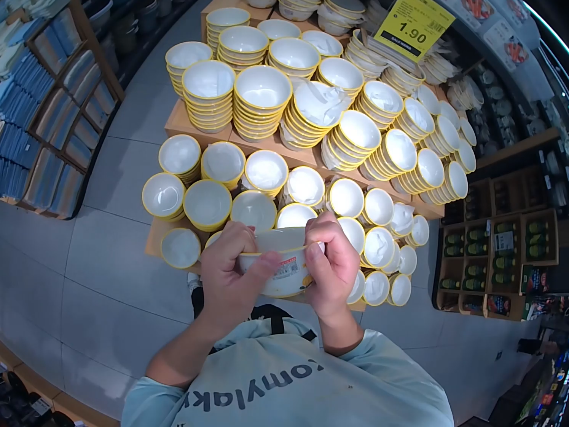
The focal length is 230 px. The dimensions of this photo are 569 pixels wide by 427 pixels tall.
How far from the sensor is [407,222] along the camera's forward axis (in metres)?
0.759

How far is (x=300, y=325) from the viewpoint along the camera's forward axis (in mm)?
559

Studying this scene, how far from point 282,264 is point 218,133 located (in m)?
0.481

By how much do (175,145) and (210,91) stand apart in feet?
0.667

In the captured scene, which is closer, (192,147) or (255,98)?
(255,98)

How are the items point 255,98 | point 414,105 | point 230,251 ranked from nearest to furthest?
point 230,251
point 255,98
point 414,105

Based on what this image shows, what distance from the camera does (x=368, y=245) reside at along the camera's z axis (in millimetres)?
685

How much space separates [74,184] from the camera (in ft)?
3.753

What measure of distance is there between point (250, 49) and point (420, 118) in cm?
51.7

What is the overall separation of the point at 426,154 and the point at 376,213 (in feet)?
0.863

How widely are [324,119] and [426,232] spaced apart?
64.4cm

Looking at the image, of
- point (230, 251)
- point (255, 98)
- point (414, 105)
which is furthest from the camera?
point (414, 105)

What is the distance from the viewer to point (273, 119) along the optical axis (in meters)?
0.534

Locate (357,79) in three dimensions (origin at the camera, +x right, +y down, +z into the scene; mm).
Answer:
(197, -350, 519)

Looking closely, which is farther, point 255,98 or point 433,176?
point 433,176

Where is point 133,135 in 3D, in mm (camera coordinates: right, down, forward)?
(-1216, -663, 1542)

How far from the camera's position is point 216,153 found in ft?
2.017

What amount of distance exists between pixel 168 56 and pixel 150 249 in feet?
1.956

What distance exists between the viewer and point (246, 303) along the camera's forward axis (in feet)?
0.724

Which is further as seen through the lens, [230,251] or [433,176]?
[433,176]

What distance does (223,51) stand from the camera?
440 mm

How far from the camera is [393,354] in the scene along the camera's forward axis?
315 mm

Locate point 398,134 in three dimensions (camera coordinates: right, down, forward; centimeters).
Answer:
(31.4, -21.8, 55.7)
